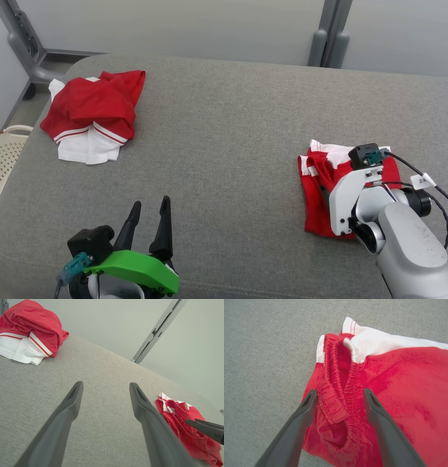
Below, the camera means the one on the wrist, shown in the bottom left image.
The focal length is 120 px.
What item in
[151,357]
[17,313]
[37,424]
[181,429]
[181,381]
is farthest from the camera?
[181,381]

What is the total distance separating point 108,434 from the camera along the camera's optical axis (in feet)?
0.771

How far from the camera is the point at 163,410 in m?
0.335

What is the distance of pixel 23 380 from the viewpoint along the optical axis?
0.720 feet

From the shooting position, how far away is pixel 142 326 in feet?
2.516

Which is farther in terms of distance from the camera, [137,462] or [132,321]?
[132,321]

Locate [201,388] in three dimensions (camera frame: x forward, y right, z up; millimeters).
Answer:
(1033, 763, -42)

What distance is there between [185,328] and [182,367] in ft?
0.968

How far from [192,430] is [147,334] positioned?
26.47 inches

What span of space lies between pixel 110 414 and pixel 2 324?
35.6 cm

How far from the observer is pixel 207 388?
1.026 meters

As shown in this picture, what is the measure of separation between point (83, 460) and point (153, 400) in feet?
0.867

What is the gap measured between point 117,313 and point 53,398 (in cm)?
70.0

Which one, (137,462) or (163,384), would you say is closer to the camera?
(137,462)

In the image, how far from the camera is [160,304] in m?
0.690

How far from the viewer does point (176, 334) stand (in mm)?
791

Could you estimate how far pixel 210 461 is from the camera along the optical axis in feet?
0.996

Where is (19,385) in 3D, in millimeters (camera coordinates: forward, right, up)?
(210, -180, -4)

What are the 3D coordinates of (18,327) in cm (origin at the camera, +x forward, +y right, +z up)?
(25.1, -22.6, 13.4)

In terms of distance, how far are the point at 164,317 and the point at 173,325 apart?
0.088m

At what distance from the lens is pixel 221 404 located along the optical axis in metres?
1.117

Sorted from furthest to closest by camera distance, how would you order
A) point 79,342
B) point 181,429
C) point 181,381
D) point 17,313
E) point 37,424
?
point 181,381 → point 79,342 → point 181,429 → point 17,313 → point 37,424
